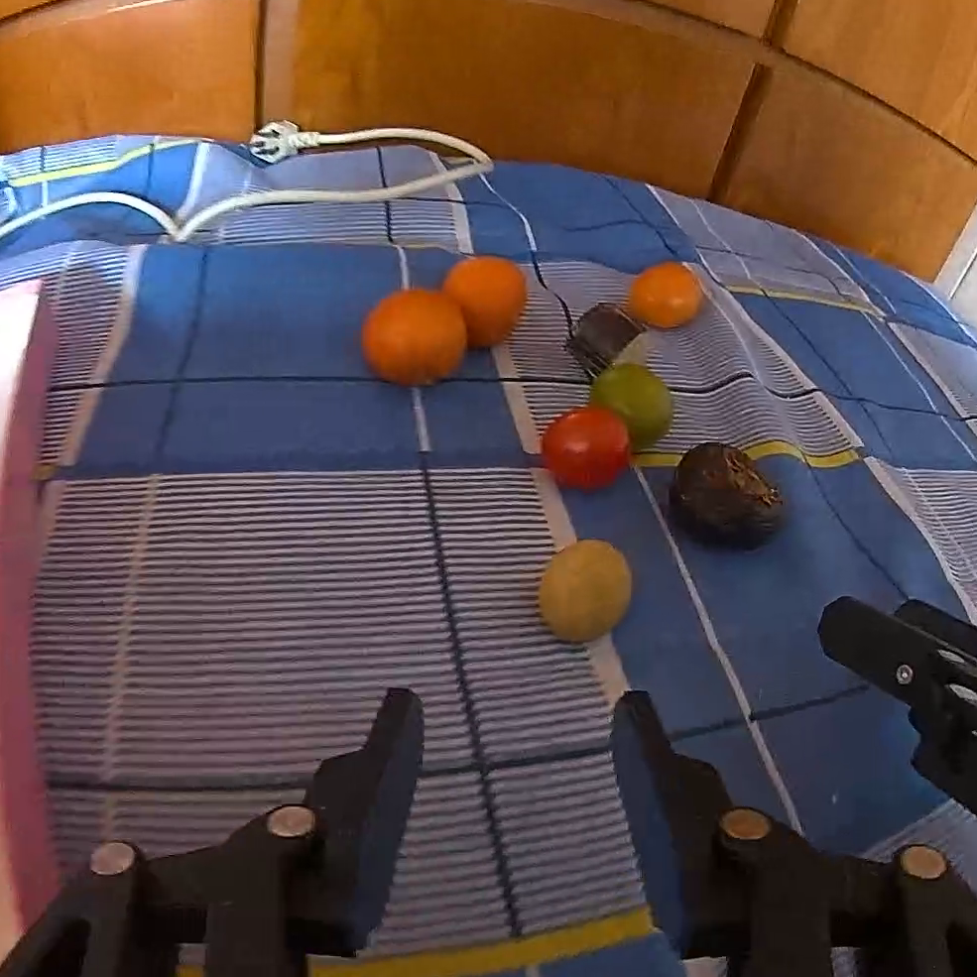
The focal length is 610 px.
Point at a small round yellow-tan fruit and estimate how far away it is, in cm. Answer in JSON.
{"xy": [582, 595], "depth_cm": 16.3}
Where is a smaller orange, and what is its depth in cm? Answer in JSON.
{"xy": [489, 286], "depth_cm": 23.2}
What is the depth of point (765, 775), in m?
0.15
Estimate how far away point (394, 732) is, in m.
0.10
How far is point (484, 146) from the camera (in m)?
0.40
